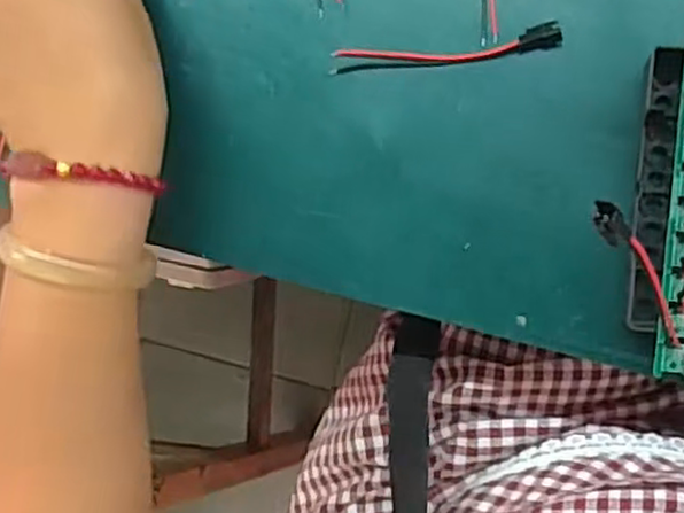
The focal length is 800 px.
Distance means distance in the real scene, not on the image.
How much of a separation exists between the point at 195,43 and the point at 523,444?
25.6 centimetres

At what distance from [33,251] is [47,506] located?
101mm

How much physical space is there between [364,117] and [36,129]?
132 millimetres

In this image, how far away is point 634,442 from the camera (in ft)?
1.266

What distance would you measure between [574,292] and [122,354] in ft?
0.631

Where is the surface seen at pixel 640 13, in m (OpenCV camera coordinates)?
(0.129, -0.105, 0.332)

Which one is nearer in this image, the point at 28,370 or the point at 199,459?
the point at 28,370

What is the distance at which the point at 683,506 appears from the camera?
34.7cm

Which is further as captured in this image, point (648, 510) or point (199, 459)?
point (199, 459)

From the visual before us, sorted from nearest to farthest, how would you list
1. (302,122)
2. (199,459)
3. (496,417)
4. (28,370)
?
(28,370), (302,122), (496,417), (199,459)

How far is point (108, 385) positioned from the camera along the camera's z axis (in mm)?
346

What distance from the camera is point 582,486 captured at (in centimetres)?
36.5

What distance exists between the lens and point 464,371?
0.420 meters

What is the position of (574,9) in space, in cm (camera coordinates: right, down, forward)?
(10.2, -10.8, 34.0)

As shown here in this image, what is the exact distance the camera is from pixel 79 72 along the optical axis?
0.317 meters

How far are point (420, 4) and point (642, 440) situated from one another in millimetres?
236

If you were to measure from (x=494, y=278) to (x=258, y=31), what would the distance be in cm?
15.4

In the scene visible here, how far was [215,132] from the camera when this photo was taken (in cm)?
37.1

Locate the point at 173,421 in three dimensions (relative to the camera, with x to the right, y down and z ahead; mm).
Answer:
(-224, 224, 1132)

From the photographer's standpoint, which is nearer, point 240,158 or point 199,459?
point 240,158

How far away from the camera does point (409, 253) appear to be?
354 millimetres

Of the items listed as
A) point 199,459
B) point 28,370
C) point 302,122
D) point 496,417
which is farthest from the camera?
point 199,459

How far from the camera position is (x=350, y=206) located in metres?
0.359
